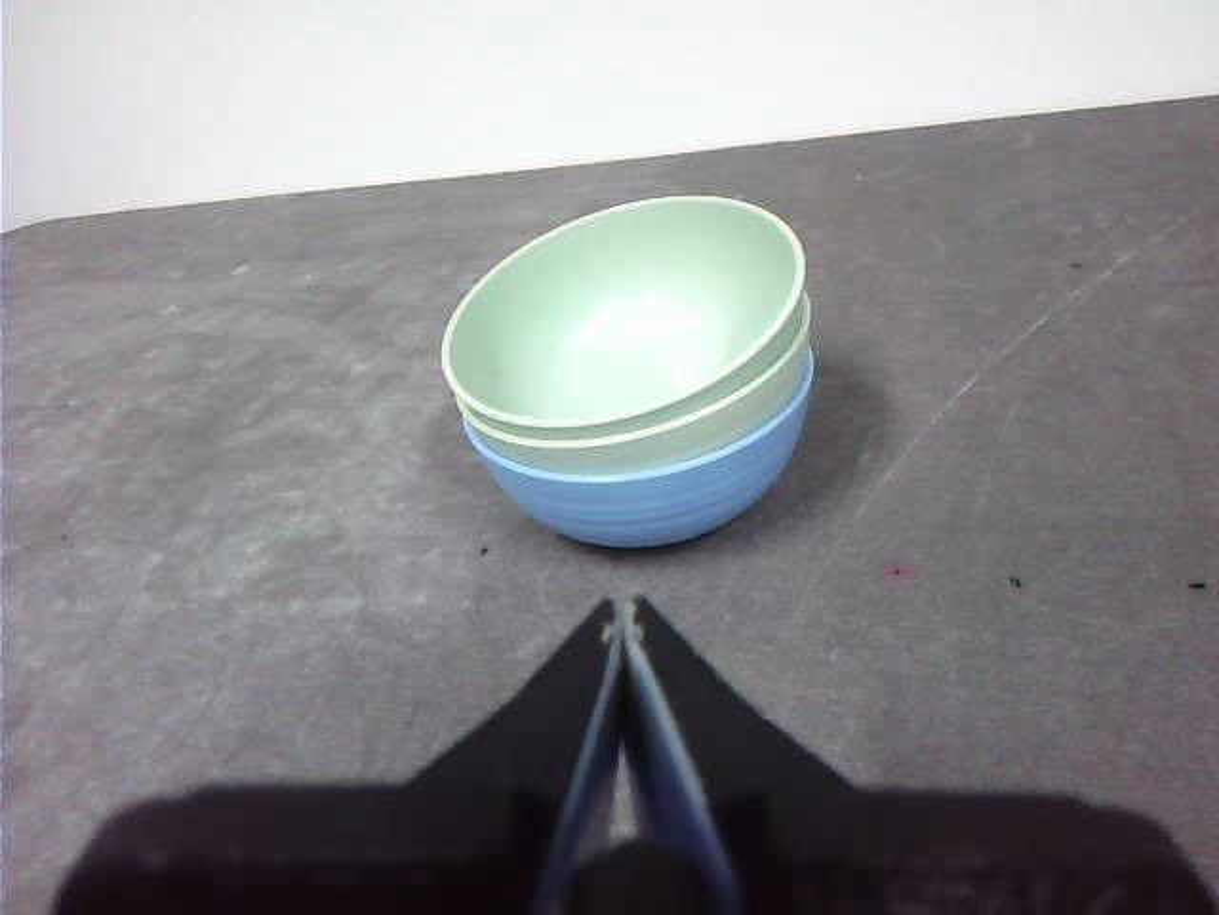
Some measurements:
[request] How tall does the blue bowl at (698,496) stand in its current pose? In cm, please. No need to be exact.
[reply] about 5 cm
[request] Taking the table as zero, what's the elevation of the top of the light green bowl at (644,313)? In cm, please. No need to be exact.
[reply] about 10 cm
